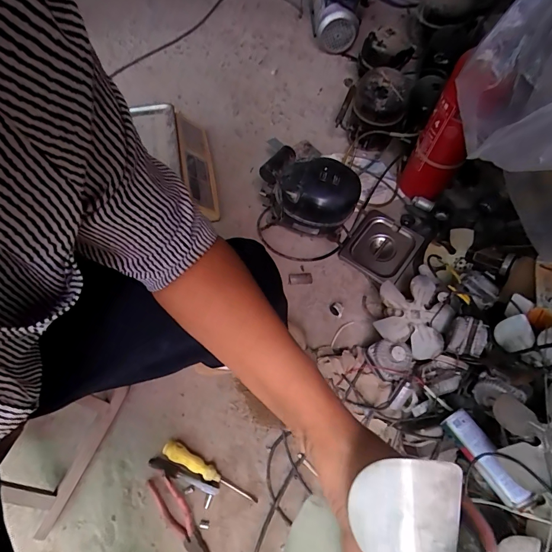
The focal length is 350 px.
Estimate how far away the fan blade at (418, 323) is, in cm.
77.3
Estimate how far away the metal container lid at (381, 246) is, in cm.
90.4
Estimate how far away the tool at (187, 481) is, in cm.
66.9
